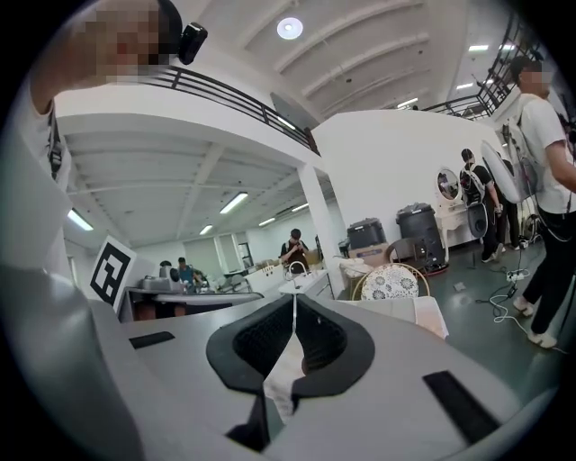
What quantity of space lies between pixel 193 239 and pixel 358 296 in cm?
546.3

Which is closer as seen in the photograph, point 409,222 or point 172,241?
point 409,222

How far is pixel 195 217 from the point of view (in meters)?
3.46

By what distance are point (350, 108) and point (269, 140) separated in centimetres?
581.4

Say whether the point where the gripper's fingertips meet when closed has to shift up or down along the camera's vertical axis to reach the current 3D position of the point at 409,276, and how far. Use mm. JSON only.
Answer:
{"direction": "down", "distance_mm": 270}

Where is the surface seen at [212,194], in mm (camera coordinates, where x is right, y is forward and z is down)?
(-1749, 2696, -777)

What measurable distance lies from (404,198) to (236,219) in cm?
494.3

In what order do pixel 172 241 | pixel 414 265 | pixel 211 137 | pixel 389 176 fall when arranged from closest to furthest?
pixel 211 137, pixel 414 265, pixel 389 176, pixel 172 241

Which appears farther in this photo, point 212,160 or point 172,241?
point 172,241

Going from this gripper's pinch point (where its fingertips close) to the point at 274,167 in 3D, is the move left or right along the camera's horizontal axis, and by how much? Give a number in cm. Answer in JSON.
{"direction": "left", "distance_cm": 34.2}

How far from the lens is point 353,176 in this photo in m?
2.62

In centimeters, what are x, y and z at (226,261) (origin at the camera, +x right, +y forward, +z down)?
(-245.5, 469.9, 120.4)

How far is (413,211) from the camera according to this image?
4.829 ft

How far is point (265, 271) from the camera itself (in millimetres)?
4385

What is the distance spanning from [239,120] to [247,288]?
4.03 meters

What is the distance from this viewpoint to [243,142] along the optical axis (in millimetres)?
1344

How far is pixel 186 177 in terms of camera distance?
6.031 feet

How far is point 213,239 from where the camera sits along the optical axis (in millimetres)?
4881

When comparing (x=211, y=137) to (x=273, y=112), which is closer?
(x=211, y=137)

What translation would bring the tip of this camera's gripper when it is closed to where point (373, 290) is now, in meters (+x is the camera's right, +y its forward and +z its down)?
(0.598, 0.756, 0.395)

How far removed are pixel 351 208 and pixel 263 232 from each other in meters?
3.51

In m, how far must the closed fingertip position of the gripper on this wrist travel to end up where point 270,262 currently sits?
5.28

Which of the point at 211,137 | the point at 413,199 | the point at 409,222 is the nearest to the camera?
the point at 211,137

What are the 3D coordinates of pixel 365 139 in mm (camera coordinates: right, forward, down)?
(1527, 2318, -1875)

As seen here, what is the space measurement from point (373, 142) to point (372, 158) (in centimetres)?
35.6

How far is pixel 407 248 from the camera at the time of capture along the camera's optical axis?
1.46 m

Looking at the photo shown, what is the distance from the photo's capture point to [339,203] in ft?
9.49
